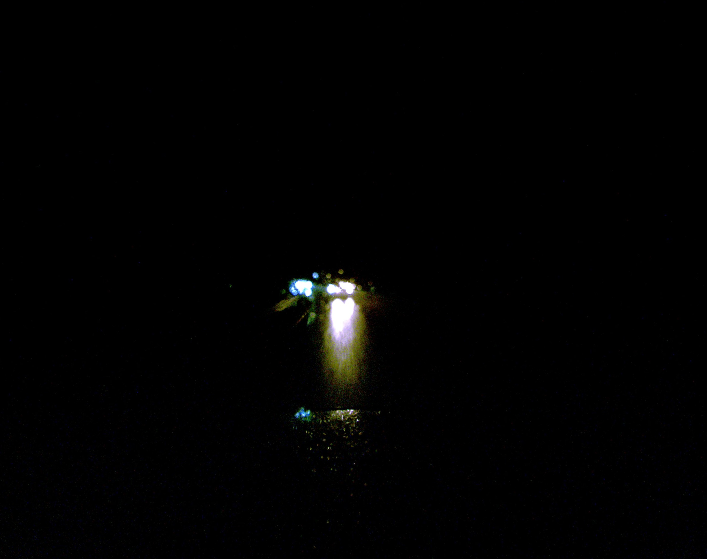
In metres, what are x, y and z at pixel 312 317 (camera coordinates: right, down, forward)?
(-1.95, 1.62, 11.40)

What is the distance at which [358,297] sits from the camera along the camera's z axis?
22.4m

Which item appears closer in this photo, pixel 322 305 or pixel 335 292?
pixel 322 305

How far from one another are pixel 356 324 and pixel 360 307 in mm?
5438

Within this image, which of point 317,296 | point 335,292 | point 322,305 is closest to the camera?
point 322,305

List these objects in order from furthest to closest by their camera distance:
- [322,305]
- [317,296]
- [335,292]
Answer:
1. [317,296]
2. [335,292]
3. [322,305]

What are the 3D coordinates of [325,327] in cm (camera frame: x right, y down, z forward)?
(-104, 162, 891)

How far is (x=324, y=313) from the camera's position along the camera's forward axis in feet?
41.9

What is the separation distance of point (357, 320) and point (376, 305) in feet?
19.2

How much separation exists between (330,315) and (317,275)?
174 ft

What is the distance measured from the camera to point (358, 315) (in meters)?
11.6

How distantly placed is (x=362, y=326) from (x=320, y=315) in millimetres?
3761

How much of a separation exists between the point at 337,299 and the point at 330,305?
5883mm

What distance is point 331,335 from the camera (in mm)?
7654

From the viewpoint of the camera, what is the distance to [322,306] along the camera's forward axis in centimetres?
1611

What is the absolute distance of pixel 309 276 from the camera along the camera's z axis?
2594 inches

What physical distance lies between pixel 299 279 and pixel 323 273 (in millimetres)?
21785

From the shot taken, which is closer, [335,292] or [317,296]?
[335,292]

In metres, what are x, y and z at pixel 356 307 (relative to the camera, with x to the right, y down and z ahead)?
(0.06, 1.49, 14.68)

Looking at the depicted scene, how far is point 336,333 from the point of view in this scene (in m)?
7.77

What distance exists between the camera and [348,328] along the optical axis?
869 cm

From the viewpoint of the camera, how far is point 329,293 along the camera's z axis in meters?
29.4
